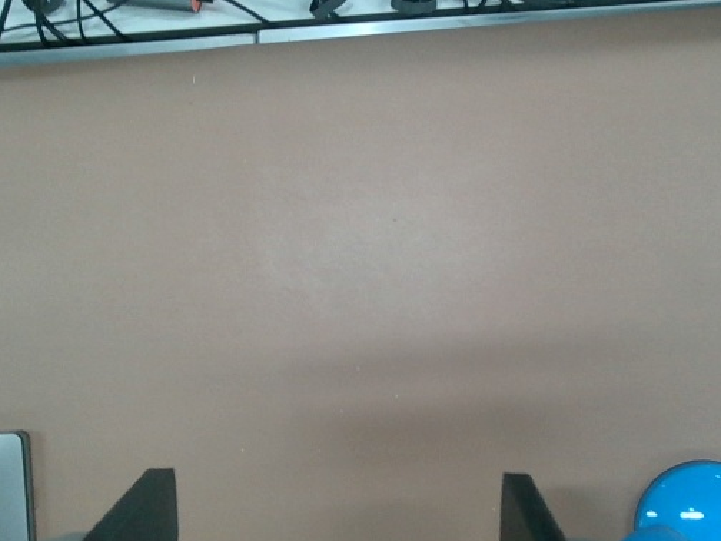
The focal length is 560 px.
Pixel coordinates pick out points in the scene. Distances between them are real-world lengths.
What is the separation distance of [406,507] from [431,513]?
26 millimetres

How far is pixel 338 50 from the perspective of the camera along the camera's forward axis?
0.58m

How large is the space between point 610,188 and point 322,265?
30.9 cm

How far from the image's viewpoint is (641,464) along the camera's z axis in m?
0.56

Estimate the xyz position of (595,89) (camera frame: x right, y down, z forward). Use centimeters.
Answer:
(24.5, -18.8, 56.9)

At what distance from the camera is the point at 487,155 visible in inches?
22.57

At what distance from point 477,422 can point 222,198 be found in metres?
0.35

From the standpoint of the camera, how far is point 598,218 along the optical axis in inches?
22.28

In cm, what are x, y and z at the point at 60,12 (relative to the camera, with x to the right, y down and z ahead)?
(-31.6, -27.2, 59.7)

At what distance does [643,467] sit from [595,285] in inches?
7.70

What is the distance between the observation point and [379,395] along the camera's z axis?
573 millimetres

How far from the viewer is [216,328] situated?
1.915 ft

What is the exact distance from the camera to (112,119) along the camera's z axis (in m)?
0.60

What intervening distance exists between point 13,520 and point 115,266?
0.28 meters

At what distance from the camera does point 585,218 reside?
0.57m

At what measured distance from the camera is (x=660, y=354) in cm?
55.9

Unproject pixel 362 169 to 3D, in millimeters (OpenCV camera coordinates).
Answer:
(3, -105, 580)

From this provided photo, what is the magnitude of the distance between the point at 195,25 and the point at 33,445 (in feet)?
1.56
